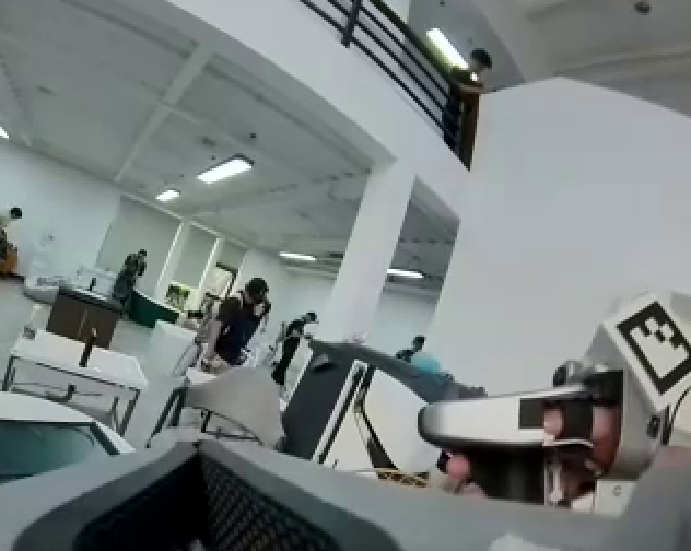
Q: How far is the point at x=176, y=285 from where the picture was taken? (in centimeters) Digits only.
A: 438.4
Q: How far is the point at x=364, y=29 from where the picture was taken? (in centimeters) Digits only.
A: 240.4
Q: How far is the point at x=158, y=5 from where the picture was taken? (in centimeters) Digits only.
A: 124.3
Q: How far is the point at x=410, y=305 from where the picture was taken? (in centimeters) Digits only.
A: 552.8
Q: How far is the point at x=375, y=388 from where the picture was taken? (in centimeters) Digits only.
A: 144.1
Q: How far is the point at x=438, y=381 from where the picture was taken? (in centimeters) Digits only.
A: 146.7
